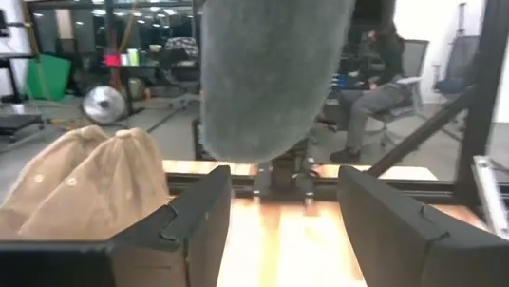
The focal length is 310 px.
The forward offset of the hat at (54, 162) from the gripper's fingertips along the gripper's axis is 21.5cm.
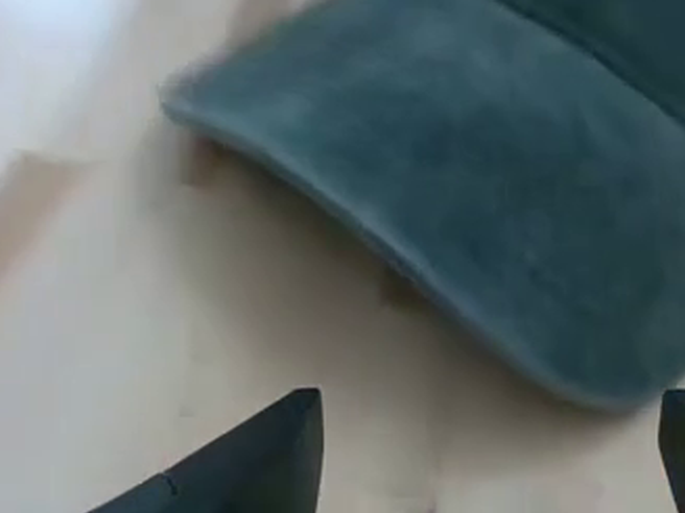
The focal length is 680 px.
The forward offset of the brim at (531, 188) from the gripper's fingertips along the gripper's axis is 3.6cm.
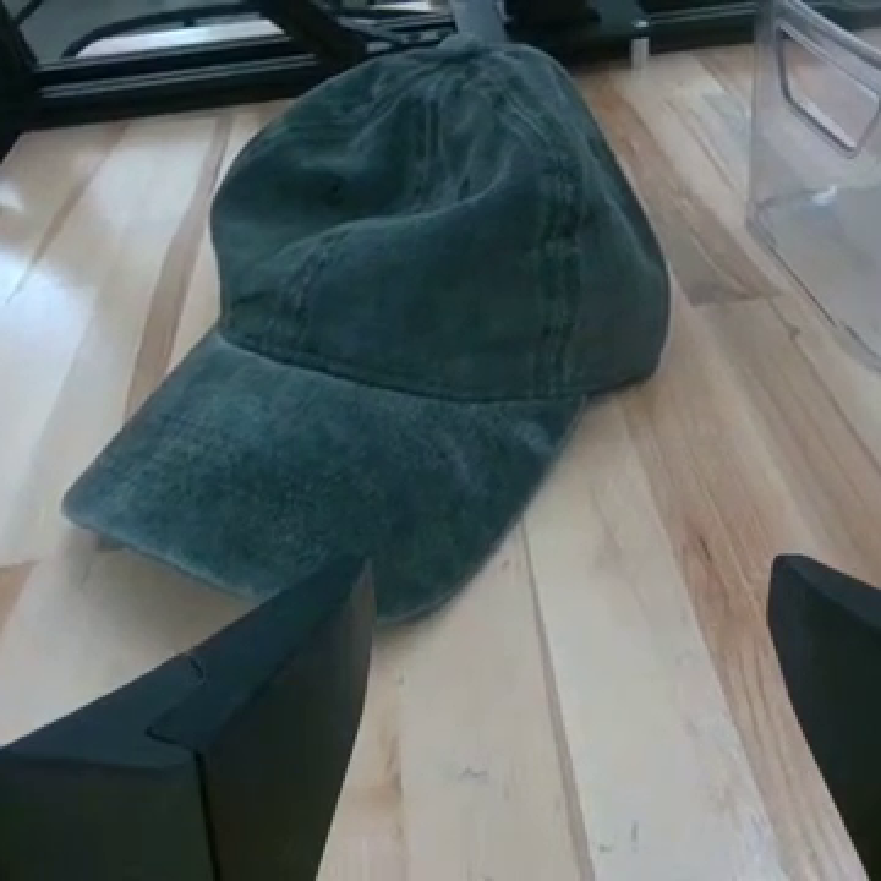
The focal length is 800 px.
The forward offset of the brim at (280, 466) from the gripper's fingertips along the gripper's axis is 11.8cm.
